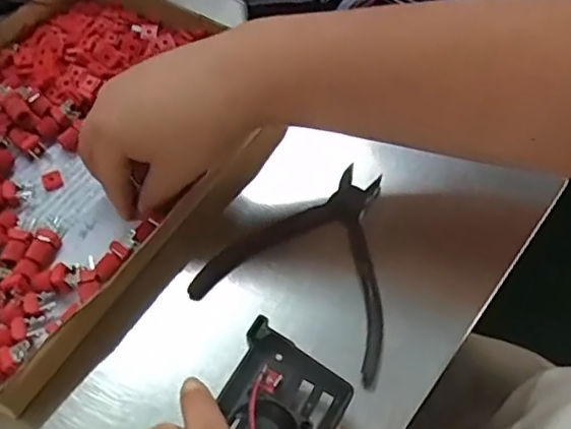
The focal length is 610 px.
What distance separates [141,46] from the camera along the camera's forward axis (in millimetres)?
494

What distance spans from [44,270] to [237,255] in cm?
12.2

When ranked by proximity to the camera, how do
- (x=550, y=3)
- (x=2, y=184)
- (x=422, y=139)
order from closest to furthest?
(x=550, y=3) < (x=422, y=139) < (x=2, y=184)

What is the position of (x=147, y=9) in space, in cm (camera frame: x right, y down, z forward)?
(-11.6, -17.3, 51.4)

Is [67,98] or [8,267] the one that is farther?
[67,98]

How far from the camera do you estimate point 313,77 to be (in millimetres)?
360

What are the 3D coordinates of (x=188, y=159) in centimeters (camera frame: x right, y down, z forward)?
(-6.0, -3.4, 37.8)

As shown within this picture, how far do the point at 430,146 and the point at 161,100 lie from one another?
16.7 centimetres

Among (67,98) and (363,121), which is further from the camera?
(67,98)

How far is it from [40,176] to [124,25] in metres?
0.15

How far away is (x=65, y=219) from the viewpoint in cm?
42.0

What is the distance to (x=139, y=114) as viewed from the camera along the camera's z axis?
35.5 centimetres

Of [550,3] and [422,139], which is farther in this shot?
[422,139]

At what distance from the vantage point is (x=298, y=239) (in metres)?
0.42

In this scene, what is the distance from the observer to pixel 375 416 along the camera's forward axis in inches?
18.44

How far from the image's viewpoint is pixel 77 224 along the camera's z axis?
1.366 feet

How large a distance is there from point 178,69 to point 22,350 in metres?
0.19

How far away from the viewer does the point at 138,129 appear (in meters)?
0.36

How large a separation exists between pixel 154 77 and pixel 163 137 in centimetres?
3.5

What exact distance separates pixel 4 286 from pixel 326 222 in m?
0.21

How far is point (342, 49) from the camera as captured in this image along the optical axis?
1.165 feet

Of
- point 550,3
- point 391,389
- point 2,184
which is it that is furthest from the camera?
point 391,389

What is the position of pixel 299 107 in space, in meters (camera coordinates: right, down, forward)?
(0.008, -0.065, 0.370)
